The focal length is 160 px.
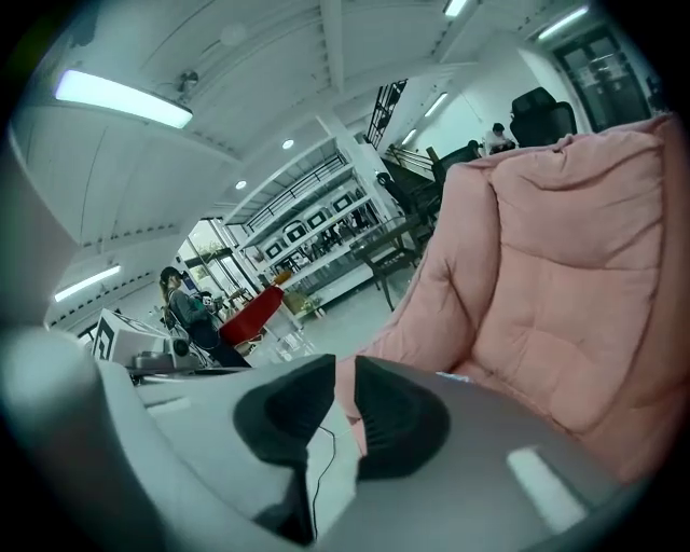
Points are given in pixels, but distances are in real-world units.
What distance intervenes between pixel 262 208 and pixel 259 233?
61.6cm

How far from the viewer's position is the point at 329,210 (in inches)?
80.58

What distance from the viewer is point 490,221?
0.991ft

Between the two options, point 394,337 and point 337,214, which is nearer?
point 394,337

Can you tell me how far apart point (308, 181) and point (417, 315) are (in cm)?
254.7

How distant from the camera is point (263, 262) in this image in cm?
229.3

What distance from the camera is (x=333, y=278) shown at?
256.0 cm

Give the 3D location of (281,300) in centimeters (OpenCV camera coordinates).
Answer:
(-94.6, 35.3, 232.2)

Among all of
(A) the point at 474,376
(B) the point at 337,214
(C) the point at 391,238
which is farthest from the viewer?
(B) the point at 337,214

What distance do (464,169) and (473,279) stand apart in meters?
0.303

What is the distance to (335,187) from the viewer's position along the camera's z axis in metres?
2.164

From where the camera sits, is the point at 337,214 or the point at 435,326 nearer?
the point at 435,326

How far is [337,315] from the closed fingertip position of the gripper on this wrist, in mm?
2044

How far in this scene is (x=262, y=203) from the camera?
225.6 cm

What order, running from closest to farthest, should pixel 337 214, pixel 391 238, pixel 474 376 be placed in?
1. pixel 474 376
2. pixel 391 238
3. pixel 337 214

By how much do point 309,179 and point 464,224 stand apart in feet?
8.174

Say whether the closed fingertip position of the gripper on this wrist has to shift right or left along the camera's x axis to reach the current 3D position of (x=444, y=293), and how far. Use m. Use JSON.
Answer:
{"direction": "right", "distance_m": 0.251}

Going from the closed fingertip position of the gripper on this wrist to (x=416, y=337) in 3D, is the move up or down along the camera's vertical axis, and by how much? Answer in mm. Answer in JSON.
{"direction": "down", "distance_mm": 92}

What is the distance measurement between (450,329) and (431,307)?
69mm

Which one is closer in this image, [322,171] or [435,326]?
[435,326]

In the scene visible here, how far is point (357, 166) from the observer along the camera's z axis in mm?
1895

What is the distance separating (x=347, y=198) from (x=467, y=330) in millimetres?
2012

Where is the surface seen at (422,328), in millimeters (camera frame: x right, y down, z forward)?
(183, 123, 357)

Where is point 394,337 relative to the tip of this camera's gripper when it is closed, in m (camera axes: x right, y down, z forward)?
(0.126, 0.098, 0.270)

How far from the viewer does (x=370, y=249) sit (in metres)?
1.290

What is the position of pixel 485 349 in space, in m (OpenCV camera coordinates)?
(0.345, 0.180, 0.306)

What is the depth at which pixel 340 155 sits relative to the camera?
7.025 ft
